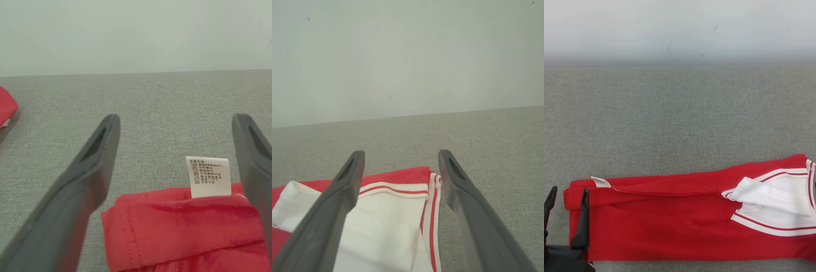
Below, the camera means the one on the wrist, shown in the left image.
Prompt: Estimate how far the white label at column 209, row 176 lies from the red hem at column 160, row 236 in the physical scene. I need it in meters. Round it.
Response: 0.05

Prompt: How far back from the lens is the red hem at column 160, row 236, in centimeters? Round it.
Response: 16

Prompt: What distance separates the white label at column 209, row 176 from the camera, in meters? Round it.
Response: 0.17

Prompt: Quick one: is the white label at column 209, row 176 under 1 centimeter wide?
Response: no

